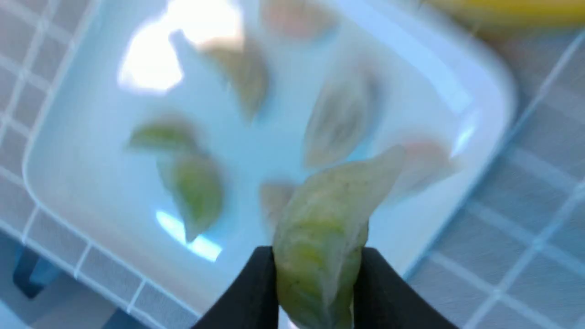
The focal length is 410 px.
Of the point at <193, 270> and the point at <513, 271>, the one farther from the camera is the point at <193, 270>.
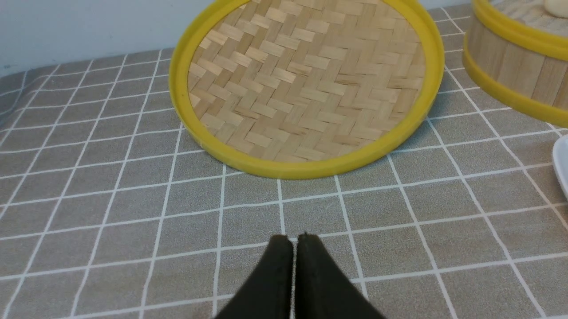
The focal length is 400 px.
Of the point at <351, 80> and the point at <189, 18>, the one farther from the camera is the point at <189, 18>.
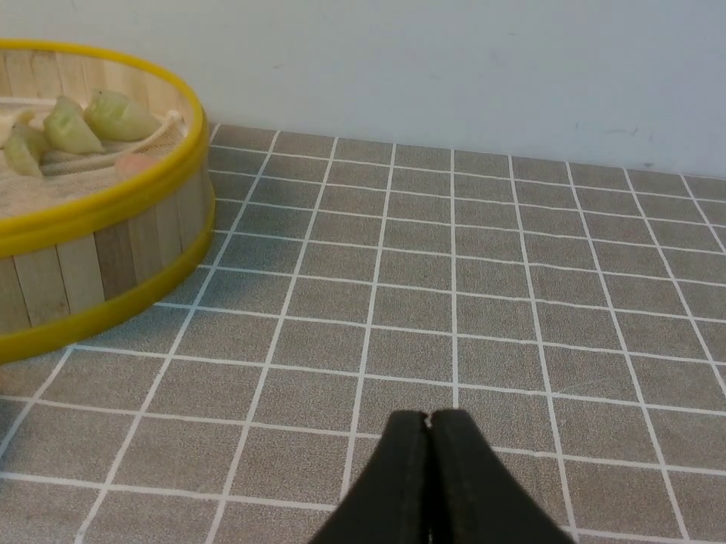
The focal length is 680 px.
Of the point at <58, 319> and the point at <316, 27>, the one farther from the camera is the point at <316, 27>.
